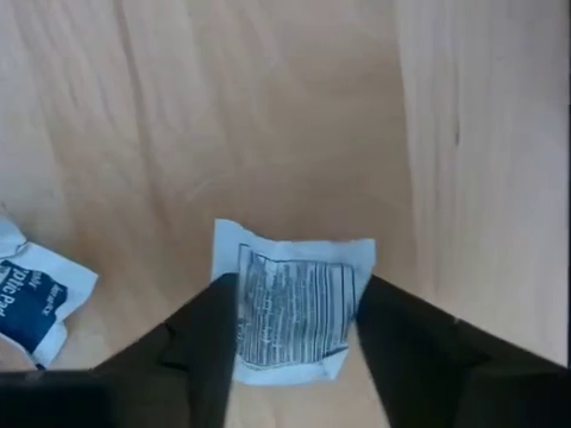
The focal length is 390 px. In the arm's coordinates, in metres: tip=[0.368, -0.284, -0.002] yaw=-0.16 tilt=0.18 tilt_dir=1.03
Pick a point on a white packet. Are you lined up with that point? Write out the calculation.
White packet: pixel (295, 312)
Spot straight below the gripper: (292, 284)
Offset right in the image ≈ -0.002 m
Offset up in the image ≈ -0.002 m
Image right, in the arm's axes = (cos(yaw), sin(yaw)) = (cos(-0.16), sin(-0.16)) = (0.987, -0.159)
Image up, in the arm's axes = (-sin(yaw), cos(yaw)) = (0.159, 0.987)
Move = offset right * image right + offset up * image up = -0.002 * (0.987, -0.159) + (-0.002) * (0.159, 0.987) = (-0.002, -0.002) m
Target = tip + move = (0.368, -0.284) + (-0.002, -0.002) = (0.366, -0.286) m
Length of the move = sqrt((-0.002)^2 + (-0.002)^2) = 0.003 m
Lined up (within 0.02 m)? 0.003 < 0.02, so yes
